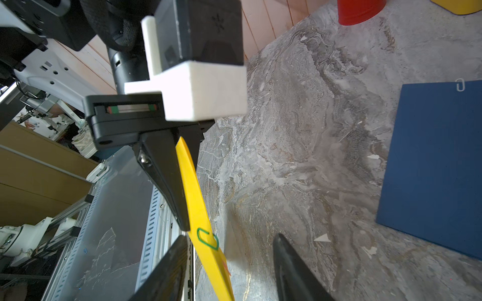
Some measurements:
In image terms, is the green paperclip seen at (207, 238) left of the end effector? yes
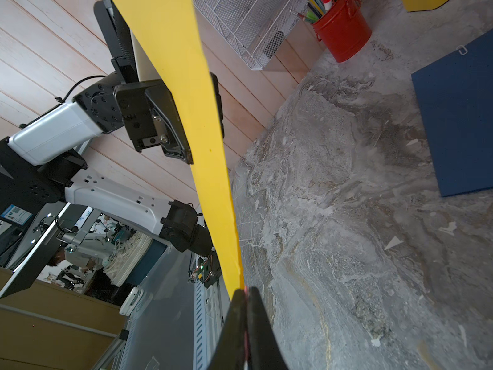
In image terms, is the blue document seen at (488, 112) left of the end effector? no
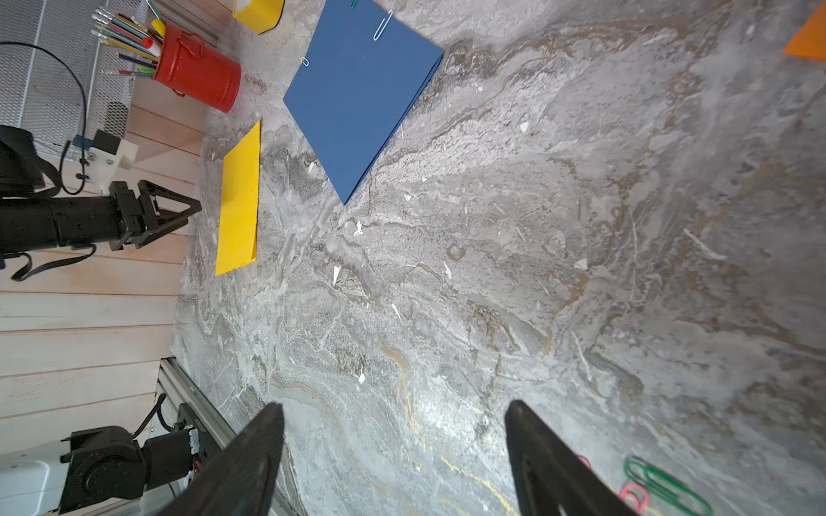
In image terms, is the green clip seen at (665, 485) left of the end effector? no
